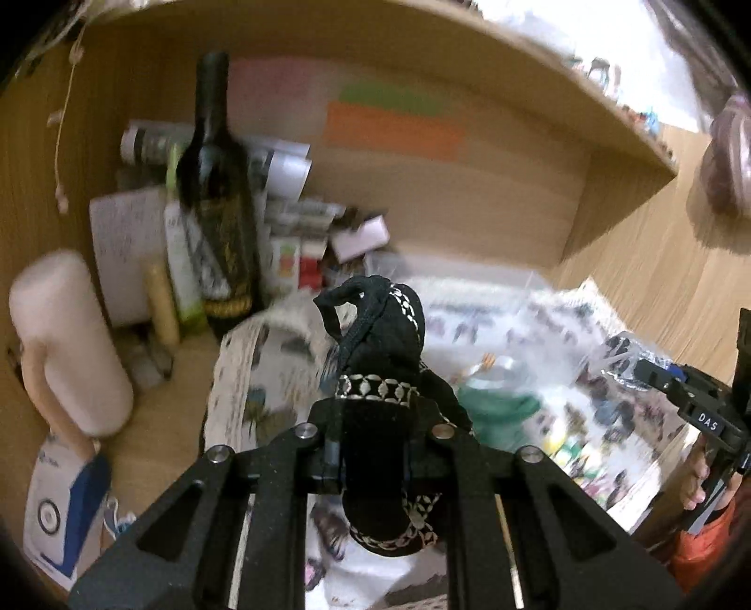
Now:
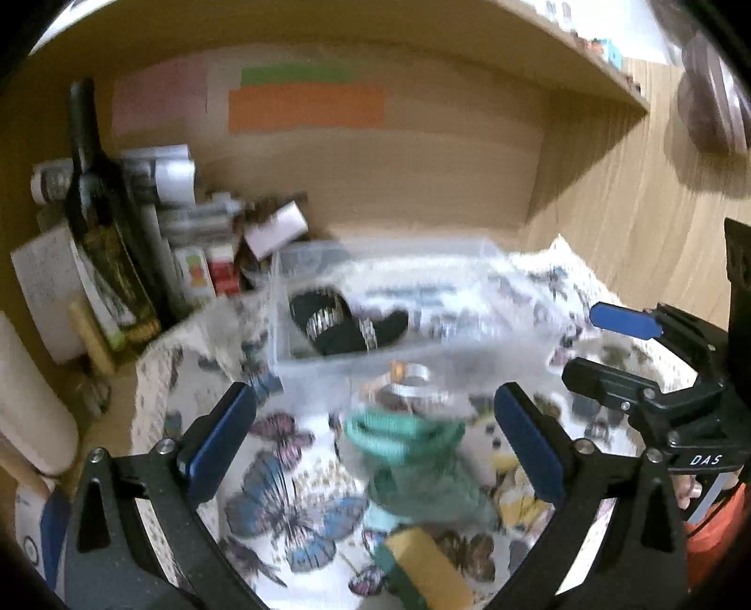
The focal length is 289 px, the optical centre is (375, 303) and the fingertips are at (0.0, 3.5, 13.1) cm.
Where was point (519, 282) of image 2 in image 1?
[554, 313]
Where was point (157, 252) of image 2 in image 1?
[258, 236]
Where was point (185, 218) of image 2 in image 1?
[285, 211]
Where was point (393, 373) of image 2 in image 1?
[484, 361]
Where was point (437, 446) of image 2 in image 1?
[523, 413]
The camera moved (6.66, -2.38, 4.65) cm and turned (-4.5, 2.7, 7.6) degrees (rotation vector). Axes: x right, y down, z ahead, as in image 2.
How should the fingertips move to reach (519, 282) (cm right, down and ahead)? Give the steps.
Same point in image 1: (554, 313)
Lens distortion: too large to triangulate
Estimated depth ≈ 28.6 cm
Right of the camera ≈ 15.7 cm
Down from the camera ≈ -2.3 cm
From the fingertips = (right, down, depth) - fingertips = (15.7, -2.3, 28.6) - (0.0, 3.5, 13.1) = (15.7, -5.8, 15.5) cm
Would the fingertips close on that exact spot? no
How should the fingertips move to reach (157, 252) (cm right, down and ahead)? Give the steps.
Same point in image 1: (258, 236)
Lens distortion: too large to triangulate
Estimated depth ≈ 21.7 cm
Right of the camera ≈ -21.0 cm
Down from the camera ≈ -4.9 cm
From the fingertips = (right, down, depth) - fingertips = (-21.0, -4.9, 21.7) - (0.0, 3.5, 13.1) = (-21.0, -8.4, 8.6) cm
Would the fingertips close on that exact spot? no
